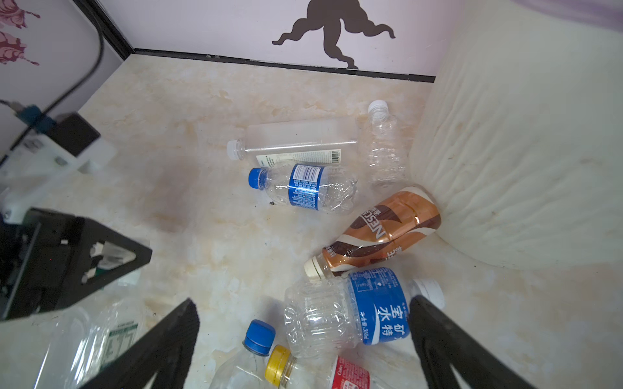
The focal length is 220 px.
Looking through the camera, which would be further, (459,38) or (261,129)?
(261,129)

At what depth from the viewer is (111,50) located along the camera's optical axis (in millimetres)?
595

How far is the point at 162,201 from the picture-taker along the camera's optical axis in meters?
0.368

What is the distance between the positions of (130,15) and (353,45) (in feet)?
1.810

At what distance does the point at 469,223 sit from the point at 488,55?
0.153 meters

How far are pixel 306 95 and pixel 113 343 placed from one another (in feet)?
1.403

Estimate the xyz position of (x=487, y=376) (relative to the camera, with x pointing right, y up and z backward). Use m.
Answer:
(0.048, -0.047, -0.057)

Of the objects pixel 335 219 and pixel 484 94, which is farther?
pixel 335 219

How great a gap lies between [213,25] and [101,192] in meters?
0.403

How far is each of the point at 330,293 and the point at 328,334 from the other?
0.033 m

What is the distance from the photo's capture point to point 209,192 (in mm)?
364

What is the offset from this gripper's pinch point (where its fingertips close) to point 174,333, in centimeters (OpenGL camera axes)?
(-4.5, 0.0, 1.6)

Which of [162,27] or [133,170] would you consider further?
[162,27]

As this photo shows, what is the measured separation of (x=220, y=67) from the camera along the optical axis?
0.513 m

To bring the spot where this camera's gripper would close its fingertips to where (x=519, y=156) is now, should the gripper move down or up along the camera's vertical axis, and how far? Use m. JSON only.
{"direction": "up", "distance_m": 0.068}

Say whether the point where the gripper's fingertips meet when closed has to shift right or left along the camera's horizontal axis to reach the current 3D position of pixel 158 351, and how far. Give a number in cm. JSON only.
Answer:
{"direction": "left", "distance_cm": 4.5}

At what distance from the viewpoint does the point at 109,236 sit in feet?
0.653

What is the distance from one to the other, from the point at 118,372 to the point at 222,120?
42.4 centimetres

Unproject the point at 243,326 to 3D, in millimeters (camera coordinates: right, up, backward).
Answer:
(-73, -165, -270)

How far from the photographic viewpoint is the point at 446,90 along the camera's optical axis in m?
0.192

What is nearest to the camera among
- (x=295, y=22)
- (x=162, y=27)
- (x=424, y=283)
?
(x=424, y=283)

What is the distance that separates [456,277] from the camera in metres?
0.263

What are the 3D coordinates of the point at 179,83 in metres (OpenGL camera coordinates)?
(-0.284, 0.219, -0.505)

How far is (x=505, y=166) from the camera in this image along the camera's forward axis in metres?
0.157

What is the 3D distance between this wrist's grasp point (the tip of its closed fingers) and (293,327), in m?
0.140

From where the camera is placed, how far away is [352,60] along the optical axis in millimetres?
465

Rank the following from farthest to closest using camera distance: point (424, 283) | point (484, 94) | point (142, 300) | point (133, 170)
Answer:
point (133, 170)
point (142, 300)
point (424, 283)
point (484, 94)
